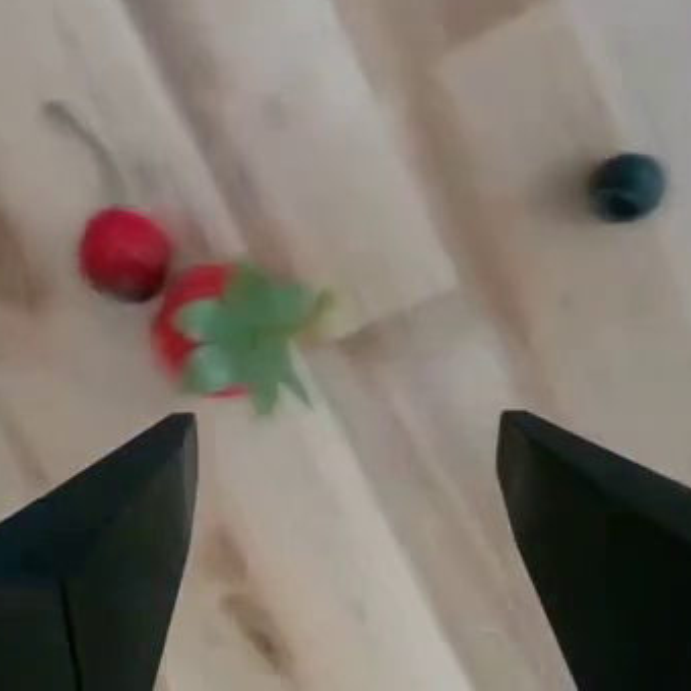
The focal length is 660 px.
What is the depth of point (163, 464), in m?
0.085
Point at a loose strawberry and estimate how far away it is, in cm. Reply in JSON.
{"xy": [220, 334], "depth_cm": 13.8}
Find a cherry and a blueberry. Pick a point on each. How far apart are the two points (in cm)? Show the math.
Cherry: at (124, 250), depth ≈ 15.5 cm
Blueberry: at (629, 185), depth ≈ 13.7 cm
Difference in the image plane ≈ 11.0 cm
Depth difference = 15.5 - 13.7 = 1.8 cm
Distance = sqrt(difference in the image plane^2 + depth difference^2) = sqrt(11.0^2 + 1.8^2) = 11.1 cm
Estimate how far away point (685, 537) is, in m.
0.064
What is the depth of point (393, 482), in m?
0.176
